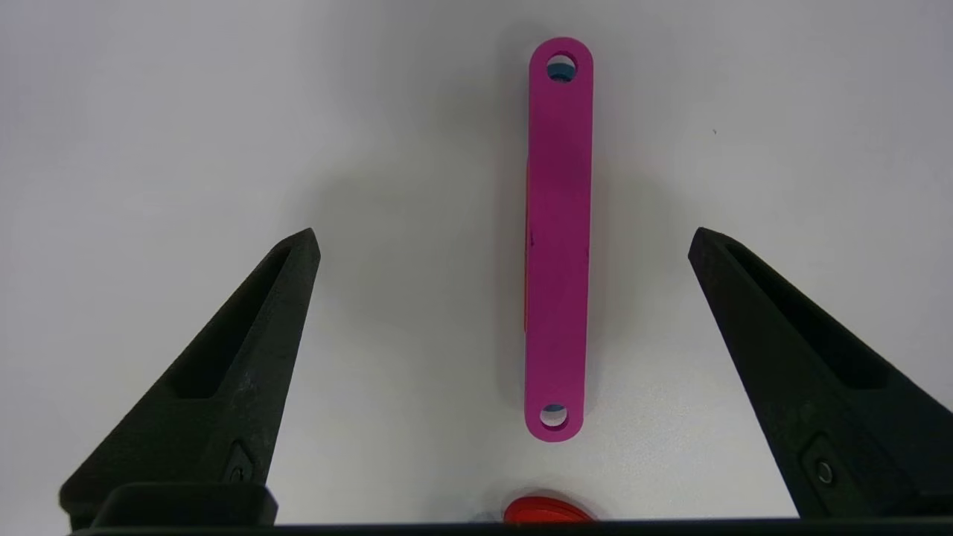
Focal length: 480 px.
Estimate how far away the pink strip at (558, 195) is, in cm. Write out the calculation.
Physical size ≈ 13.0 cm
Endpoints: (553, 441), (562, 37)
Size in pixels = √((562 - 553)² + (441 - 37)²) = 404 px
Depth = focal length · physical size / size in pixels = 480 · 13.0 / 404 = 15.4 cm
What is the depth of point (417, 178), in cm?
16.8
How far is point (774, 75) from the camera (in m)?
0.161
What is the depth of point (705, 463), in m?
0.174
